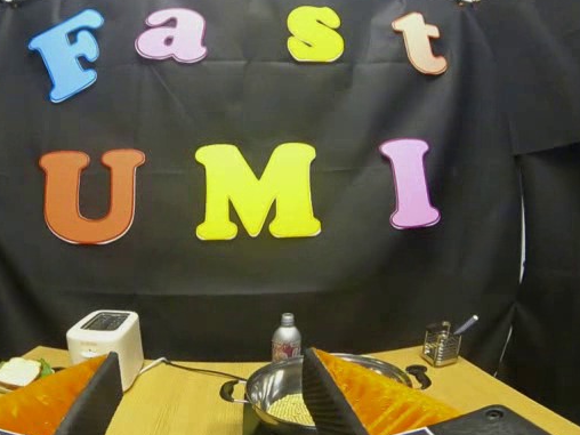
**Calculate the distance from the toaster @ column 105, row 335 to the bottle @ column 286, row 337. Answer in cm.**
36.5 cm

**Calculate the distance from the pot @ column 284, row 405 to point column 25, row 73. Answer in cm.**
126.0 cm

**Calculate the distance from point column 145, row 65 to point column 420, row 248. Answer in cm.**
103.7 cm

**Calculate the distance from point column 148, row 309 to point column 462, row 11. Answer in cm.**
166.7 cm

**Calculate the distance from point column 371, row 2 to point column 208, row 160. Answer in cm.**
91.8 cm

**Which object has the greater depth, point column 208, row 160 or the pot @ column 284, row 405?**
point column 208, row 160

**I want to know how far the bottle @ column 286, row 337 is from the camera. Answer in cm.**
71.9 cm

